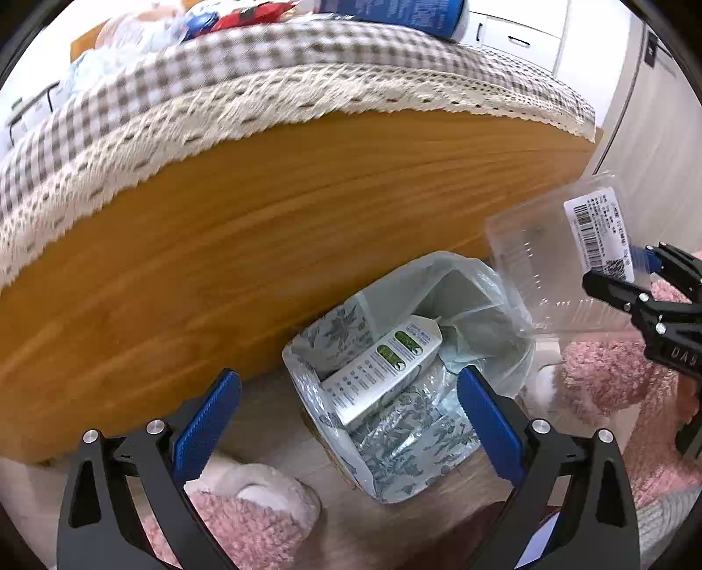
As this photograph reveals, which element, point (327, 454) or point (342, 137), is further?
point (327, 454)

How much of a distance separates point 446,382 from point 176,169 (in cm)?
43.9

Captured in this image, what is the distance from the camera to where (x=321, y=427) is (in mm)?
252

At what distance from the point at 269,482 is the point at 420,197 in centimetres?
38.4

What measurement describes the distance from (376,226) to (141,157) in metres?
0.215

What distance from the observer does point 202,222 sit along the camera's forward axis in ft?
0.519

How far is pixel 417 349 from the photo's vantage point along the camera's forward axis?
0.394m

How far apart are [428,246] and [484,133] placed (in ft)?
0.569

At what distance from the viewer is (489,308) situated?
1.115 feet

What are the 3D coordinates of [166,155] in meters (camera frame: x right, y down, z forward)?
(-0.100, -0.077, 0.109)

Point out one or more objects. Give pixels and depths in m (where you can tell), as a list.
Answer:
- small trash bin (395,376): 0.375 m
- white barcode label (599,239)

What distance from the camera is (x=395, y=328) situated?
0.412m

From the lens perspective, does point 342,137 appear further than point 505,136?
No

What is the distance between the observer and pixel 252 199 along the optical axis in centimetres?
16.7

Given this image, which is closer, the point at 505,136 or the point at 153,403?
the point at 505,136

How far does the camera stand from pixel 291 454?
394 mm

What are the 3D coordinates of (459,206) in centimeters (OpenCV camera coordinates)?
(14.3, -11.6, 31.8)

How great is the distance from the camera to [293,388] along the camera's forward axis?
458 mm
